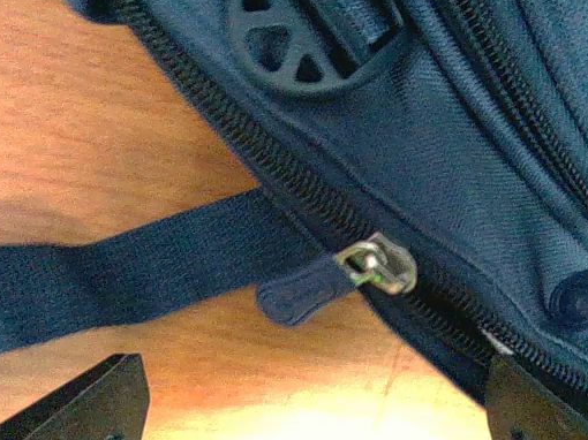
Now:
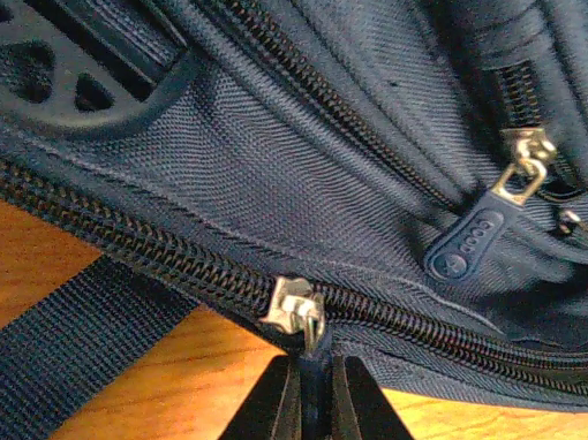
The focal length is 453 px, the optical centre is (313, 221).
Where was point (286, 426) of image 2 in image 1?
on the gripper
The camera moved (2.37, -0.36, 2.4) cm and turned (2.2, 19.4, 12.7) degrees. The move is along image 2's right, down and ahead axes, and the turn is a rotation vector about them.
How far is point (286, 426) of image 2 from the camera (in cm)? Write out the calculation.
Same point in image 1: it moves with the camera, so can't triangulate
Depth by eye ≈ 7.0 cm
